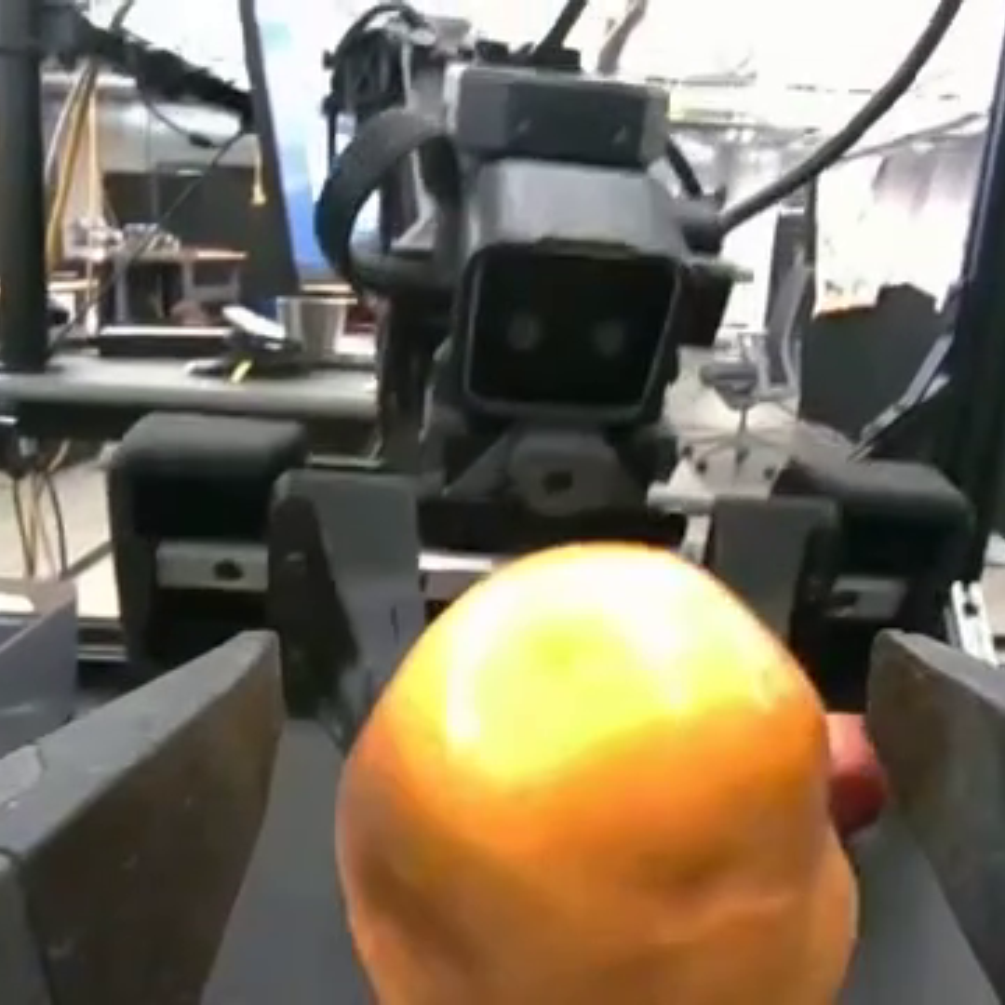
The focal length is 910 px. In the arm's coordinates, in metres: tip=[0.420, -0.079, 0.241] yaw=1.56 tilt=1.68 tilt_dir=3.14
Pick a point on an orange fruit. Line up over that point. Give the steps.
Orange fruit: pixel (593, 855)
Going straight down, the gripper lands at: (583, 668)
Gap right in the picture ≈ 0.000 m
Gap up in the picture ≈ -0.023 m
Picture right, in the arm's axes = (cos(yaw), sin(yaw)) = (cos(1.56), sin(1.56)) = (0.011, 1.000)
Picture up, in the arm's axes = (-sin(yaw), cos(yaw)) = (-1.000, 0.011)
Move = gap right · picture right + gap up · picture up = 0.000 · (0.011, 1.000) + (-0.023) · (-1.000, 0.011) = (0.023, 0.000) m
New position = tip + move = (0.420, -0.079) + (0.023, 0.000) = (0.443, -0.079) m
Length of the move = √(0.023² + 0.000²) = 0.023 m
Already lined up (within 0.02 m)? 0.023 ≥ 0.02, so no
